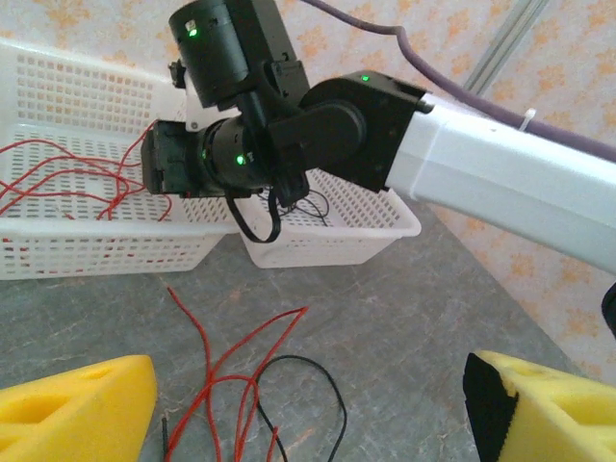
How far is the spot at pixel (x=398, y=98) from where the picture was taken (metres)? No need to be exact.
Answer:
0.20
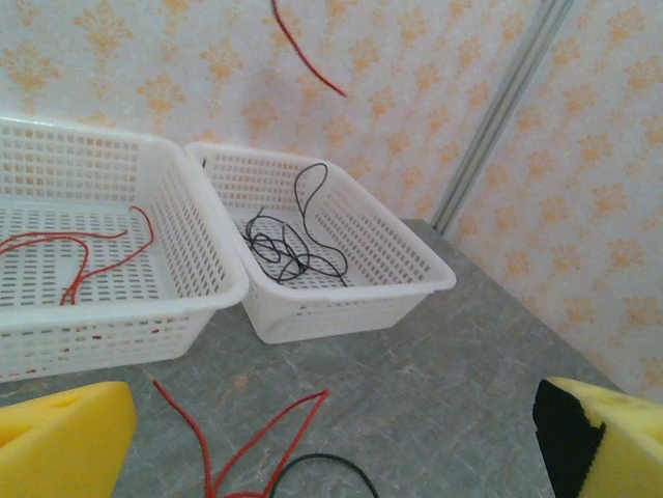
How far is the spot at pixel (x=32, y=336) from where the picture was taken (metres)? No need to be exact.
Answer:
0.27
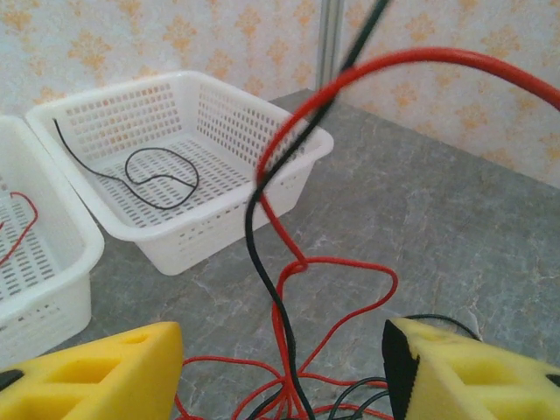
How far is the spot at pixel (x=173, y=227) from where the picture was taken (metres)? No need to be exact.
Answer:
0.28
